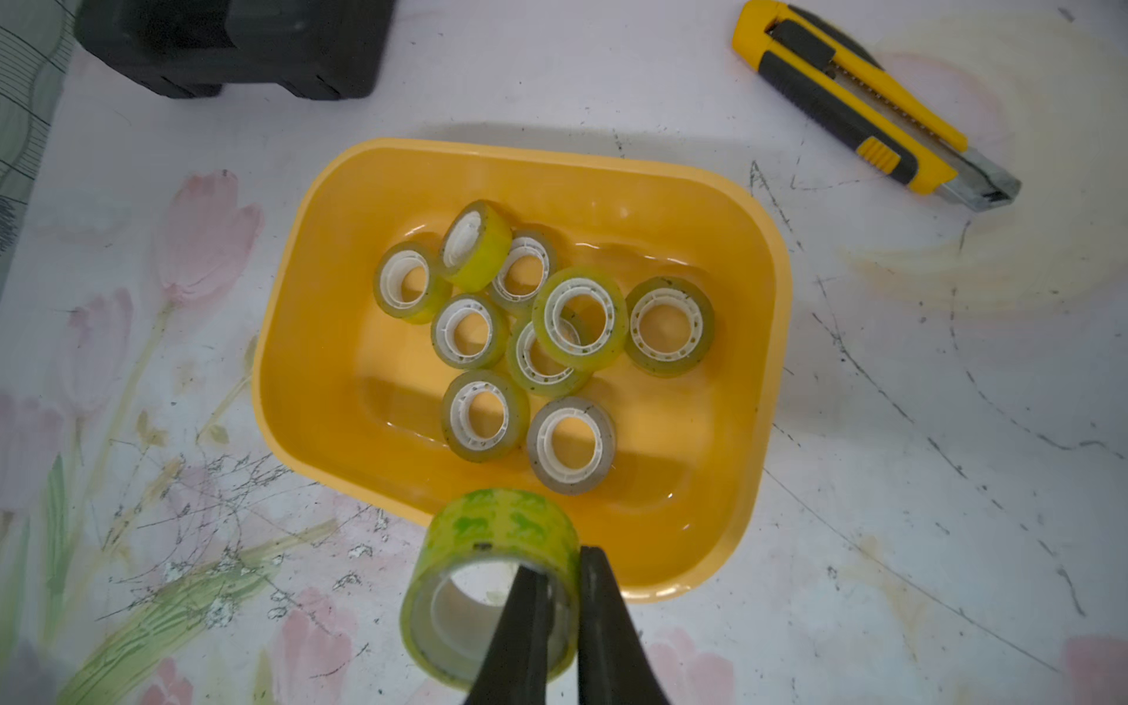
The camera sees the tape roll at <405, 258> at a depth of 25 centimetres.
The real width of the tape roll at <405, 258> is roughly 5 centimetres.
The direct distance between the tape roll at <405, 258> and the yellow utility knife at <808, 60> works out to 25 centimetres.
